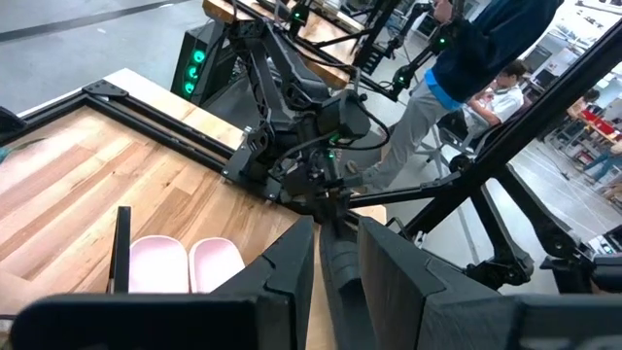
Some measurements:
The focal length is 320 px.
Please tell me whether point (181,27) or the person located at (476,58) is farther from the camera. point (181,27)
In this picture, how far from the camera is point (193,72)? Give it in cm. 191.3 centimetres
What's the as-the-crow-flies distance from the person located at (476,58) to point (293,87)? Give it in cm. 171.4 centimetres
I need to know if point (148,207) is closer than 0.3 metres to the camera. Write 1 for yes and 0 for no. 0
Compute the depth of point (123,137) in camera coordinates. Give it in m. 0.630 metres
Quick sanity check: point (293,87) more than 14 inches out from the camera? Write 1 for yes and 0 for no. 1
